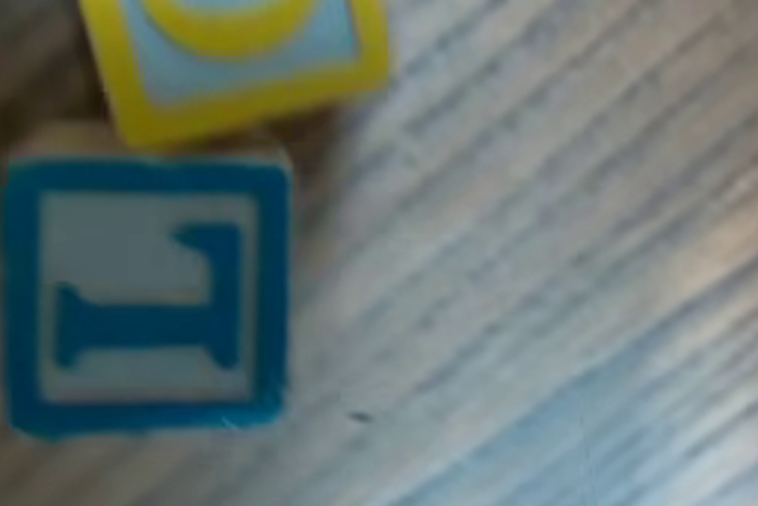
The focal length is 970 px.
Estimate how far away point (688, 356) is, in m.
0.15
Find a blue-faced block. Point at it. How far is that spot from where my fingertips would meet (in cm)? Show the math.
Where the fingertips would meet: at (383, 493), depth ≈ 9.5 cm
Blue-faced block: at (140, 238), depth ≈ 10.0 cm
Ahead = object depth - fingertip depth = 10.0 - 9.5 = 0.5 cm
Right of the fingertips ≈ -2.5 cm
Down from the fingertips ≈ -2.5 cm
Total distance = sqrt(ahead^2 + right^2 + down^2) = sqrt(0.5^2 + (-2.5)^2 + (-2.5)^2) = 3.6 cm
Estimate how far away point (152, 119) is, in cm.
9.8
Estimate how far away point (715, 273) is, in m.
0.15
